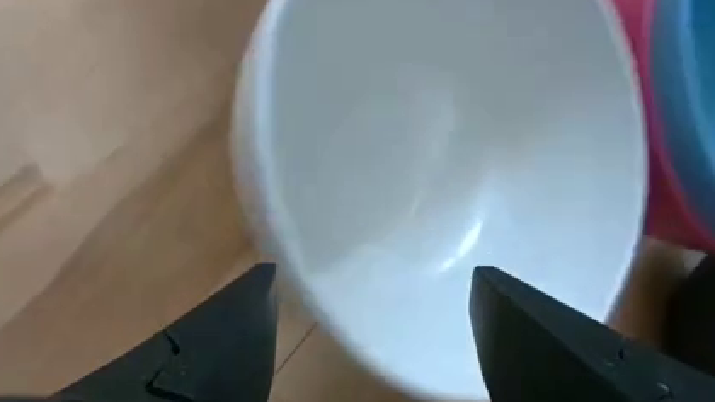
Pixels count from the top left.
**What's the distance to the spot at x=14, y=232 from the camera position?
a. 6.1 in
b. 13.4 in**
a

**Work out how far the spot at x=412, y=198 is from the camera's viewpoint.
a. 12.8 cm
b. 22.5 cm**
b

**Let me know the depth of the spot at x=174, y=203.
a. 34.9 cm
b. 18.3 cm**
b

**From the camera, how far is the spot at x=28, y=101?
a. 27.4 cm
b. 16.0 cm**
b

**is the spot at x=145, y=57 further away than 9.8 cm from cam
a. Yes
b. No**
a

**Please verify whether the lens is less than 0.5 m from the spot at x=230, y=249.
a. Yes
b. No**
a

